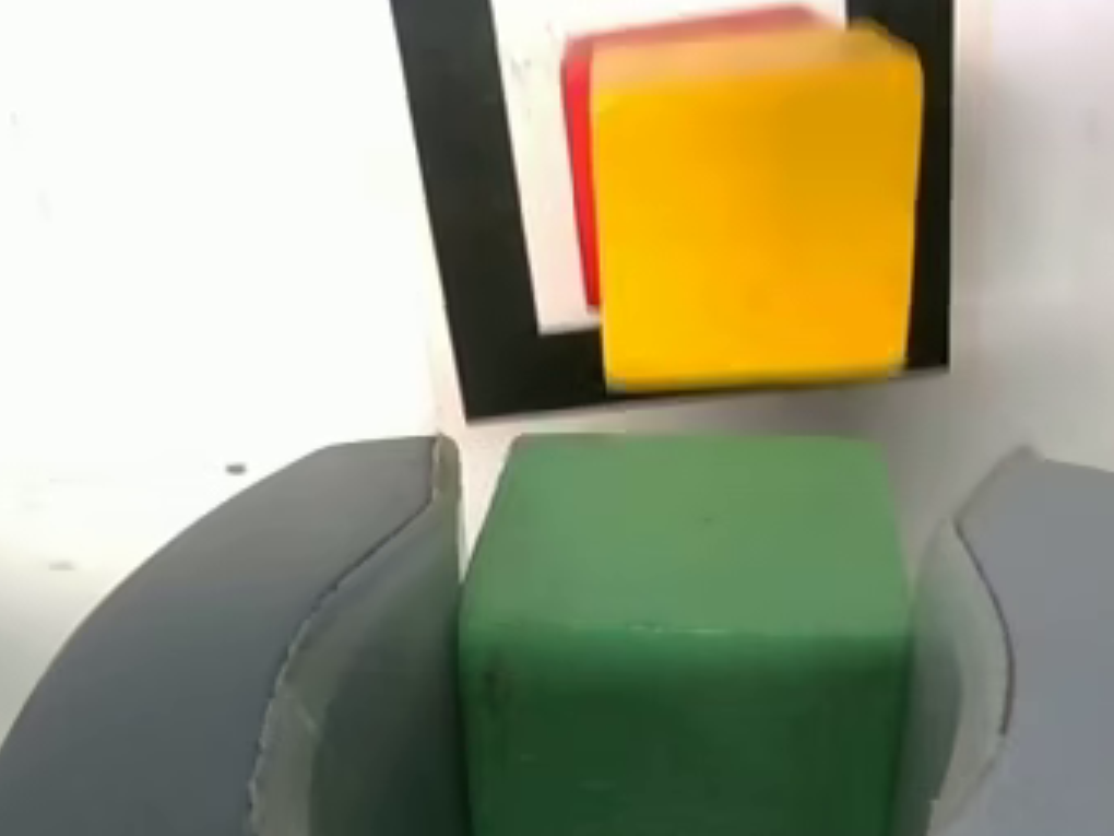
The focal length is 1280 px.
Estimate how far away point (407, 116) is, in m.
0.241
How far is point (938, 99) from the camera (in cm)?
22.9
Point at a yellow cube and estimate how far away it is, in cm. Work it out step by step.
Pixel: (755, 155)
Edge pixels: (596, 214), (913, 197)
Apparent size = sqrt((913 - 596)^2 + (214 - 197)^2) = 317 px
Real size ≈ 4.0 cm
Depth = focal length * real size / apparent size = 1280 * 4.0 / 317 = 16.2 cm
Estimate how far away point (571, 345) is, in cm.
26.0
